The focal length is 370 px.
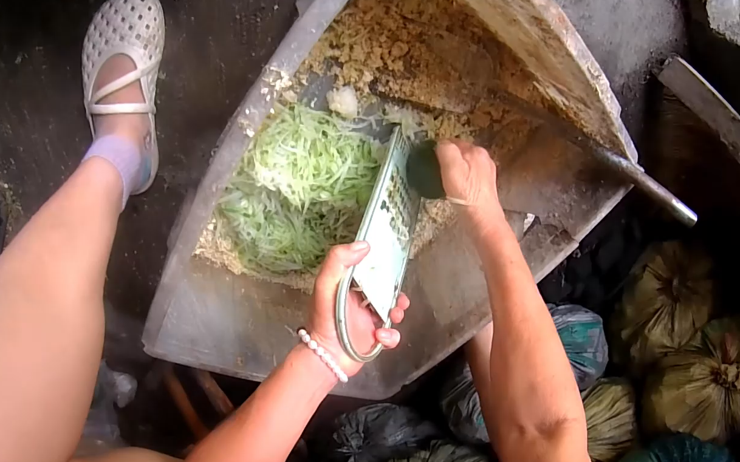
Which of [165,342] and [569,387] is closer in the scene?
[569,387]

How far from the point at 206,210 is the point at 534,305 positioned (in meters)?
0.28

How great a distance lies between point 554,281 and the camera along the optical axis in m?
0.75

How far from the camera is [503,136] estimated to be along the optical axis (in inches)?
19.29

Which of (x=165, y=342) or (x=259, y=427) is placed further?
(x=165, y=342)

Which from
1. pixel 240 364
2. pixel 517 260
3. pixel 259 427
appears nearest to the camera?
pixel 259 427

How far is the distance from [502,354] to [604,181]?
237 mm

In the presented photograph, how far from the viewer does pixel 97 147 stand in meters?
0.26

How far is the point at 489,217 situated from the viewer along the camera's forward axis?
1.113 ft

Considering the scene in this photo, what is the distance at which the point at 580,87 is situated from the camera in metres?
0.28

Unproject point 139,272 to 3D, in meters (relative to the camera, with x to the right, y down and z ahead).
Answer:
(-0.350, 0.055, 0.486)

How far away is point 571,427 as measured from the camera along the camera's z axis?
0.23 metres

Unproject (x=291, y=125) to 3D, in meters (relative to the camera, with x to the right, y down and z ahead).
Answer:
(-0.083, -0.113, 0.383)

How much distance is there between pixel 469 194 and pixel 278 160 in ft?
0.67

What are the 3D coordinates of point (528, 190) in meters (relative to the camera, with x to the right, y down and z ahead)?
(0.203, -0.056, 0.451)

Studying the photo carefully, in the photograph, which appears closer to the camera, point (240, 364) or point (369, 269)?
point (369, 269)

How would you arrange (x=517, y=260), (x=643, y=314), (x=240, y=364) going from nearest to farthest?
1. (x=517, y=260)
2. (x=240, y=364)
3. (x=643, y=314)

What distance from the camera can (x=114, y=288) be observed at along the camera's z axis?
49.6cm

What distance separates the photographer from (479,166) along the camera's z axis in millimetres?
352

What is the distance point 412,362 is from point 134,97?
0.48 metres

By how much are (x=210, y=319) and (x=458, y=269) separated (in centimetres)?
33.1

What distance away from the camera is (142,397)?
679 mm

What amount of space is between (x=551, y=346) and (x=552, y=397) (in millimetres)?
46
